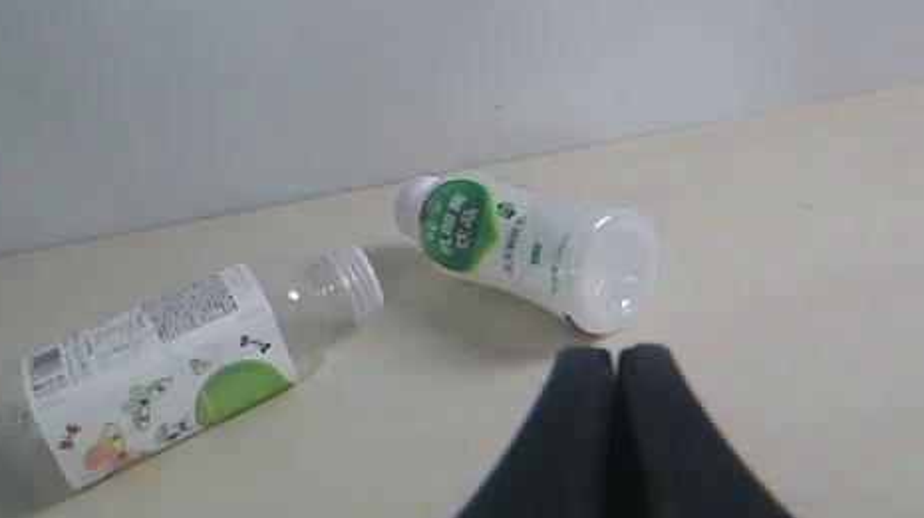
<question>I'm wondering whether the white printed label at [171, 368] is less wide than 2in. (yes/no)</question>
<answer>No</answer>
